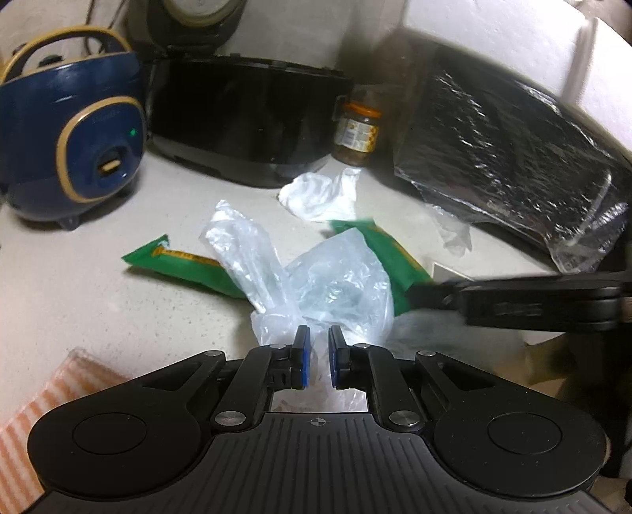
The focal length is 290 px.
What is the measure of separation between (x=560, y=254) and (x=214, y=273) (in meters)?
0.541

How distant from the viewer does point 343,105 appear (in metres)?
0.415

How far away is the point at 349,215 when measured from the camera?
0.373 metres

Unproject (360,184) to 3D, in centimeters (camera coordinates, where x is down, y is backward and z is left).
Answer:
(-12.4, -48.9, -7.1)

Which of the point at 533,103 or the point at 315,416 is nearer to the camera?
the point at 315,416

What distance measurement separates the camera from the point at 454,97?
14.34 inches

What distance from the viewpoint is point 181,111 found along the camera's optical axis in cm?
35.6

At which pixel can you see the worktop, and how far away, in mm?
(79, 284), 199 mm

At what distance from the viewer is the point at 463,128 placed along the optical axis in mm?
383

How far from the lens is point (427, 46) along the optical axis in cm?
34.7

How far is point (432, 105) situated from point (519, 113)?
0.459 feet

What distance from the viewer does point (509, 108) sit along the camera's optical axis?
32.8 cm

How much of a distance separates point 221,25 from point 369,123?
0.369 meters

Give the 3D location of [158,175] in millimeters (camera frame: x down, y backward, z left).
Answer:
(-120, -372, 235)

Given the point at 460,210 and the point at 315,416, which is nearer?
the point at 315,416

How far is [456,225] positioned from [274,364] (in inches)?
17.21

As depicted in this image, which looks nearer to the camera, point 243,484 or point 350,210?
point 243,484

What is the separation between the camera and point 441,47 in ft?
1.081

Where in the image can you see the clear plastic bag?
(335, 288)
